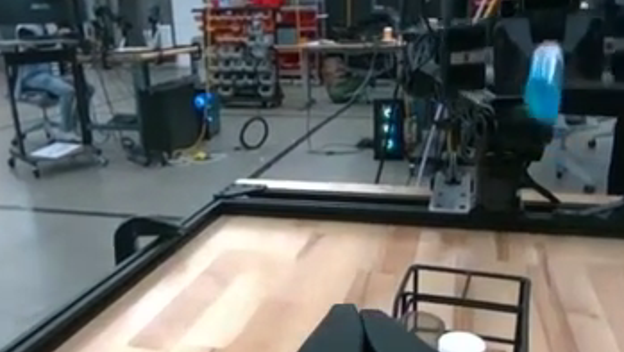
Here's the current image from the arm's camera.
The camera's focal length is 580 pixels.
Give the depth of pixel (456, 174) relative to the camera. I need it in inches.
30.9 in.
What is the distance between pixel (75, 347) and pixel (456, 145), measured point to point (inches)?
20.1 in.
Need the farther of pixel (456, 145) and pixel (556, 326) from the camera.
Pixel (456, 145).
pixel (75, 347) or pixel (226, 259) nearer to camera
Pixel (75, 347).
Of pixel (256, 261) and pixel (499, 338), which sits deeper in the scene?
Pixel (256, 261).
